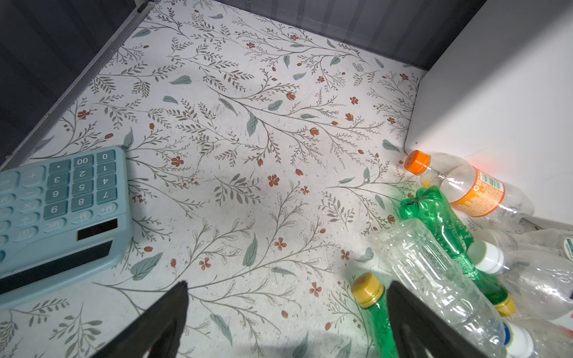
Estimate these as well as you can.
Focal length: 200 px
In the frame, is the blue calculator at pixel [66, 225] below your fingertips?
no
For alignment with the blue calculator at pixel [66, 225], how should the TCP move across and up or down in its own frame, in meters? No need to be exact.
left 0.21, down 0.04
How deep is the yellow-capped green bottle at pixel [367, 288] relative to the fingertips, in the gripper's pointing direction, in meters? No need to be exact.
0.07
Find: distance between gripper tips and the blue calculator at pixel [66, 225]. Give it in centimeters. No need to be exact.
23
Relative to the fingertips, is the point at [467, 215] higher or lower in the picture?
higher
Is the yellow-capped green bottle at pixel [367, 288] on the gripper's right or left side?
right
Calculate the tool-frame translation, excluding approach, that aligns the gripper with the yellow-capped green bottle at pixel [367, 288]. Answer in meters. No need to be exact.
right 0.08, down 0.10
